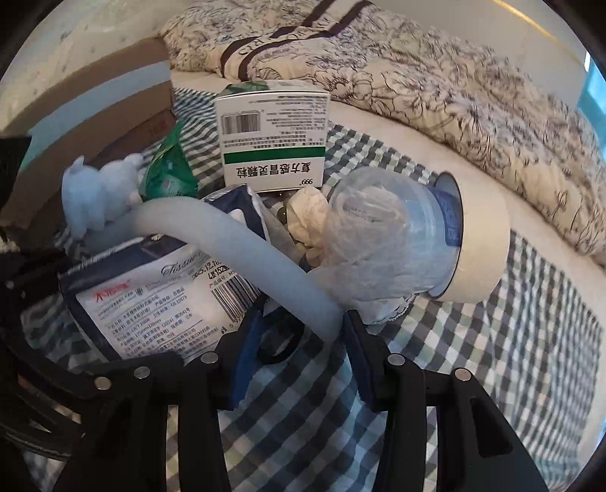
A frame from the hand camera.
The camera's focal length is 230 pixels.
I want to know how far the spot at (281, 77) is from the camera. (Unit: metres) Return JSON.

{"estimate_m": 0.352}

Guess how far the spot at (382, 425) is from the lens. (Unit: metres) Return JSON.

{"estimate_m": 0.094}

Between the spot at (284, 133) and the spot at (167, 75), which is nearer the lens? Return JSON.

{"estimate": "spot at (284, 133)"}

Tell me how far into the scene the spot at (455, 376) sits, measured from the camera. (Unit: metres) Return JSON.

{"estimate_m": 0.062}

